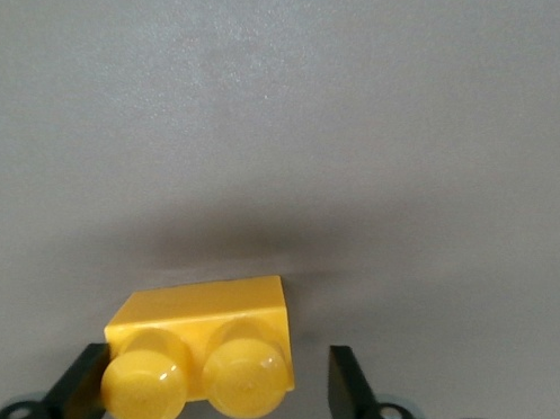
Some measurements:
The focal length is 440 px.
What's the range from the camera to the yellow block? The yellow block sits about 14.4 centimetres away.
gripper aperture needed for the yellow block? I'd estimate 5.8 centimetres.
